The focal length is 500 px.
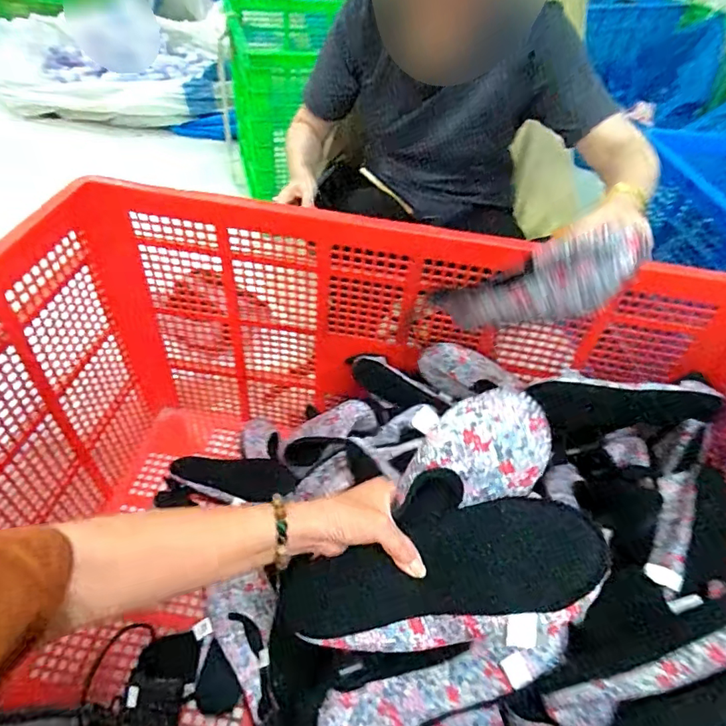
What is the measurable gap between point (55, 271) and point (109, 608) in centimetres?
47.2

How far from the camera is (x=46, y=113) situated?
2.077m

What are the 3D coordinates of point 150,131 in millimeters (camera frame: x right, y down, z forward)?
(-889, -968, 2071)

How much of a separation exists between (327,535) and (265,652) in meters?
0.350

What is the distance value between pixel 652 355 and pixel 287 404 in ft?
2.180

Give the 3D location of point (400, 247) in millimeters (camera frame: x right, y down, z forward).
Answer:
(54, -167, 712)

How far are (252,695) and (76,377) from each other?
1.709 feet

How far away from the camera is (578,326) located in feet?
2.555

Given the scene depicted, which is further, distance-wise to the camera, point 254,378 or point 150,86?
point 150,86

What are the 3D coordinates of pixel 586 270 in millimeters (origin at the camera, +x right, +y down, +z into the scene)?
(203, -84, 445)

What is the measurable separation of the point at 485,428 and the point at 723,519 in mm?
532

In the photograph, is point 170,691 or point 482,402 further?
point 170,691

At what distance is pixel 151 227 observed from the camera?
0.745 meters

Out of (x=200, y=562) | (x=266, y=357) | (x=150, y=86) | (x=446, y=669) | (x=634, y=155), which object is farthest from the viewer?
(x=150, y=86)

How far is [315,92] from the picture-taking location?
93.5 centimetres

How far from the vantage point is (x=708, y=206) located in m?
1.000

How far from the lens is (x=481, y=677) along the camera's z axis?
50.3cm

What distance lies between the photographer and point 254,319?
89.0 cm

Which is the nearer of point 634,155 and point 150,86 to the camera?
point 634,155

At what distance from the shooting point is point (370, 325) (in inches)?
33.29

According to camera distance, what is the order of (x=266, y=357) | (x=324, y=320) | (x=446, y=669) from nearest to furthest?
(x=446, y=669)
(x=324, y=320)
(x=266, y=357)

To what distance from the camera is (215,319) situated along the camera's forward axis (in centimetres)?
89.4

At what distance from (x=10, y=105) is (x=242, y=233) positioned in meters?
2.038
